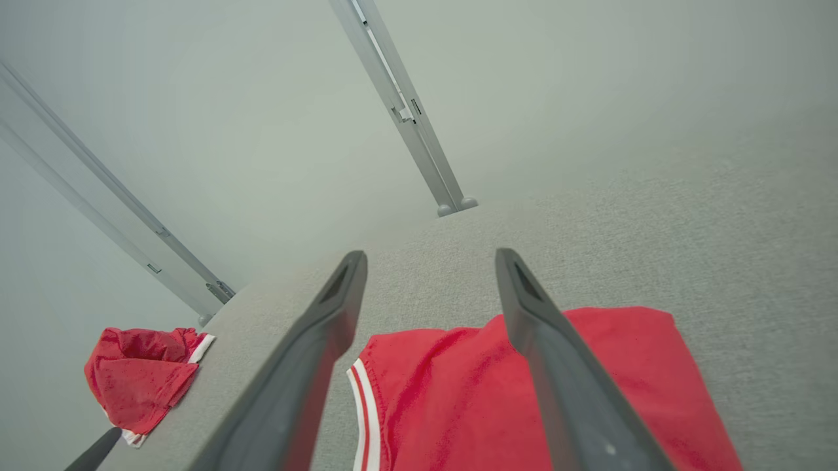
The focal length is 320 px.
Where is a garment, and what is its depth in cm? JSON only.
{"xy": [141, 367], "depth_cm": 42.9}
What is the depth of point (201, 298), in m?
1.18
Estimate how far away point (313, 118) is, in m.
0.77
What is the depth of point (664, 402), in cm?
17.2
